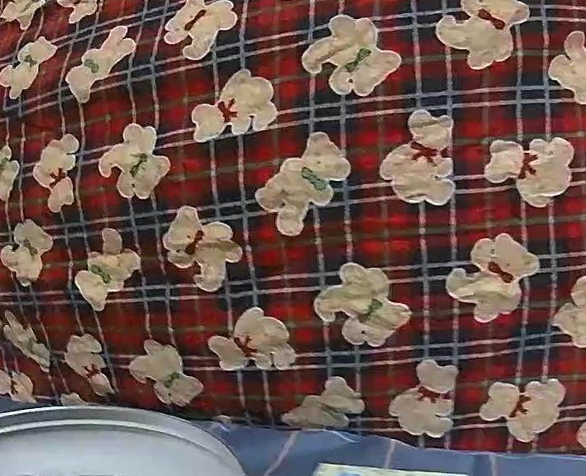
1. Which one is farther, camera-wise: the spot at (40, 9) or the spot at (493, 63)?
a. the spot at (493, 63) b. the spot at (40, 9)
b
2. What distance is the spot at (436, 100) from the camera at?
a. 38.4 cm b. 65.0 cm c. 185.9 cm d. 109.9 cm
a
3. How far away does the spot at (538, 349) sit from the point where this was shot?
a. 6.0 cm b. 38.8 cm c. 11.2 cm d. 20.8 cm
b
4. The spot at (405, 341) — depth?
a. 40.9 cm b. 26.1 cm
a
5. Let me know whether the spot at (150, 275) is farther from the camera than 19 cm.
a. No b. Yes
b
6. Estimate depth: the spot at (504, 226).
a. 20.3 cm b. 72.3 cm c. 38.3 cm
c
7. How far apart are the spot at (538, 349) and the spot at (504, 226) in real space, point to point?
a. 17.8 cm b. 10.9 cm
b
